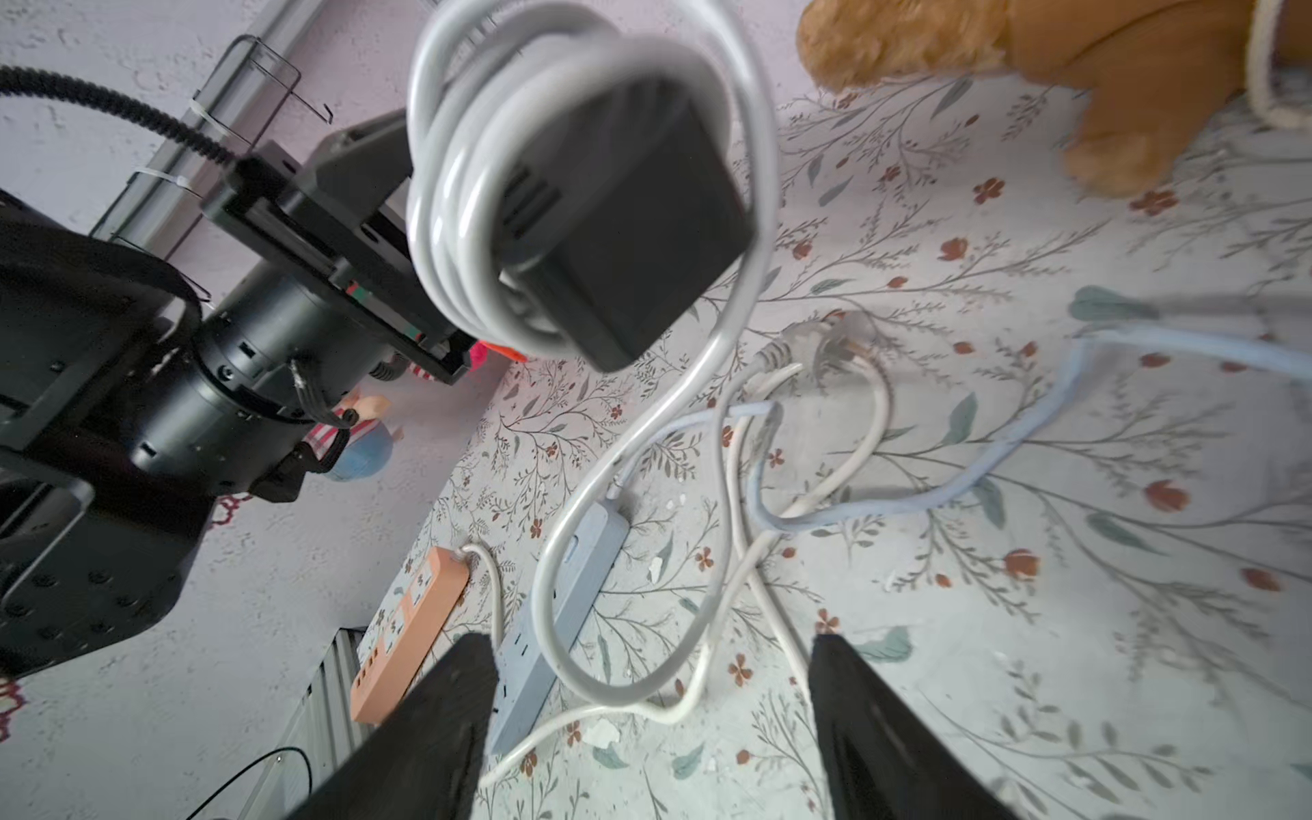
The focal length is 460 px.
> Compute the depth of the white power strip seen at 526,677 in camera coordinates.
Approx. 0.321 m.
